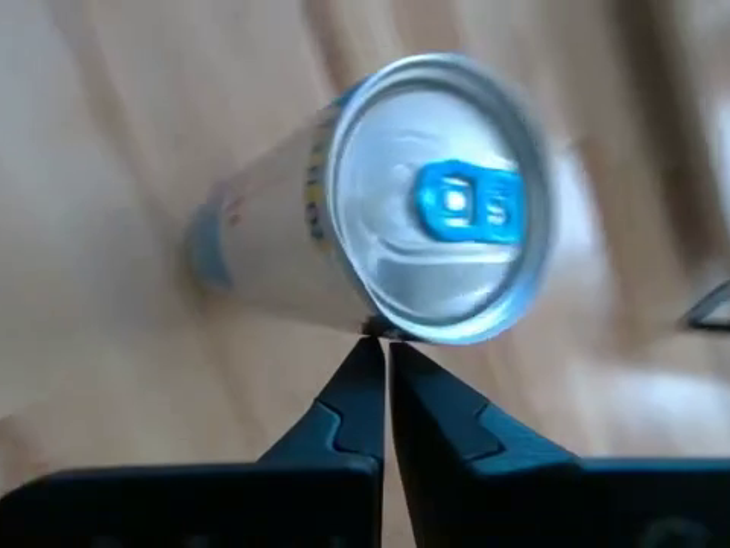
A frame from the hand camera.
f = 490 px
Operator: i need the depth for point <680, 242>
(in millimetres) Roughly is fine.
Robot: Approx. 354 millimeters
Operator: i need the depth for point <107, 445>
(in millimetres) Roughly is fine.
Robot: Approx. 181 millimeters
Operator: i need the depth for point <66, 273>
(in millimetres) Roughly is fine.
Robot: Approx. 176 millimeters
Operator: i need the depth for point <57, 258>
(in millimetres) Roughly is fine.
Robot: Approx. 174 millimeters
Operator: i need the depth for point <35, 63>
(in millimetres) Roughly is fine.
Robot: Approx. 172 millimeters
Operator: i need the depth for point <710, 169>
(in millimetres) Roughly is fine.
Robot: Approx. 304 millimeters
